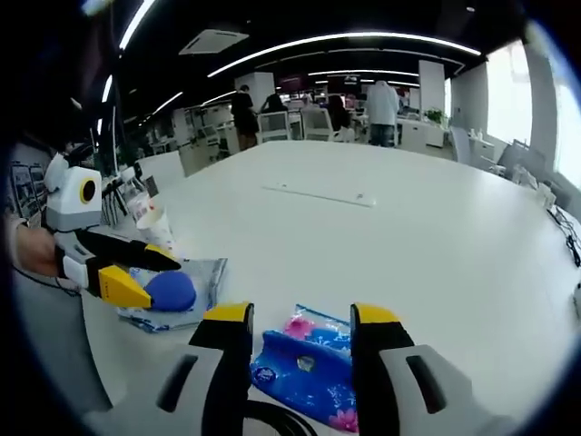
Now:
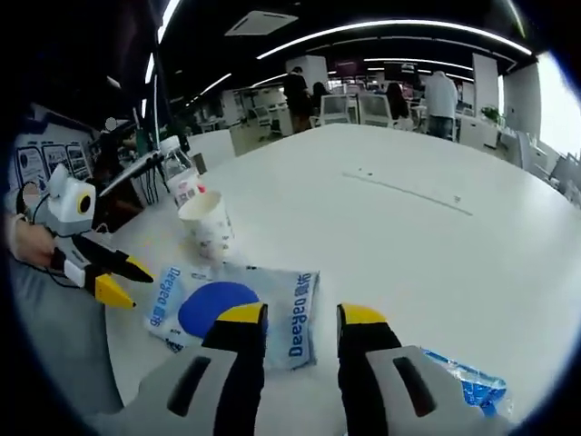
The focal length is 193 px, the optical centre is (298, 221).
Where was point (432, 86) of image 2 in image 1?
[372, 96]
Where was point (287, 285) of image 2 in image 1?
[209, 268]
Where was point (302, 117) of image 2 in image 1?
[248, 135]
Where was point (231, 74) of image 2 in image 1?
[182, 92]
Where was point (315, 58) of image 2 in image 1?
[263, 75]
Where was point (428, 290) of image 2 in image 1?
[315, 265]
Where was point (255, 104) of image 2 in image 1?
[205, 123]
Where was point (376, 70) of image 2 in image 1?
[322, 83]
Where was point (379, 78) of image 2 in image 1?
[324, 91]
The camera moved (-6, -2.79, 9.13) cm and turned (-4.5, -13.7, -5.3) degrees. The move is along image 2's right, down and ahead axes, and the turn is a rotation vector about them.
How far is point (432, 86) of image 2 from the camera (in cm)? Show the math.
Same point in image 1: (372, 96)
Lens distortion: too large to triangulate
Depth by eye ≈ 145.4 cm
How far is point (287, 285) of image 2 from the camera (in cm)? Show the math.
Same point in image 1: (209, 268)
Lens distortion: too large to triangulate
Depth by eye ≈ 19.2 cm
